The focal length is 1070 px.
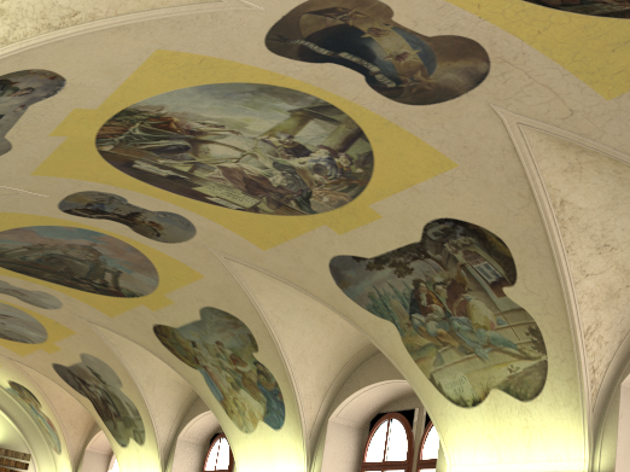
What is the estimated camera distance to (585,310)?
14.8 metres

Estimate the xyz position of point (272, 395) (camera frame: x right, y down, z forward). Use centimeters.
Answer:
(-90, 334, 2233)

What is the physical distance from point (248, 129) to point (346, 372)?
8.41m

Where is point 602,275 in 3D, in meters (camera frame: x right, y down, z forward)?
(3.78, 0.53, 14.53)

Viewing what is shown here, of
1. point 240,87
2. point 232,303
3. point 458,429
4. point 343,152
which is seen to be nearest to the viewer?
point 240,87

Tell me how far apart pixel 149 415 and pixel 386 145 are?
16181 mm

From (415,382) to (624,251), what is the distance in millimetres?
5086

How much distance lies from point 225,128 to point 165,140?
3.51ft

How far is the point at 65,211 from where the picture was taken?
18715 mm

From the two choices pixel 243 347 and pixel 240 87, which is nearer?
pixel 240 87

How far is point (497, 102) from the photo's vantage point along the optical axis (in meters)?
12.5

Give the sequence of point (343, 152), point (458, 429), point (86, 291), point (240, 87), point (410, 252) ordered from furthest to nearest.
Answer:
point (86, 291) → point (458, 429) → point (410, 252) → point (343, 152) → point (240, 87)

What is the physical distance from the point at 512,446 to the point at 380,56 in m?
7.19

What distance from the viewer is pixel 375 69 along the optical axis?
1242 cm

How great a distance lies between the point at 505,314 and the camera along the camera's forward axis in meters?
15.7

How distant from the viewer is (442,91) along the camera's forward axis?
41.2 ft

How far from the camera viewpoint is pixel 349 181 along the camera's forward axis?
15240mm

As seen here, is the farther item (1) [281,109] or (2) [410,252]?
(2) [410,252]

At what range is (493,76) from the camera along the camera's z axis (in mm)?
12041

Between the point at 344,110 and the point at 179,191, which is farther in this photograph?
the point at 179,191

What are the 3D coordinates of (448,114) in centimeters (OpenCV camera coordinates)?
(157, -144, 1297)

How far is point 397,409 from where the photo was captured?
70.3 feet

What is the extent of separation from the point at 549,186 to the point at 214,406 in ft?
43.4
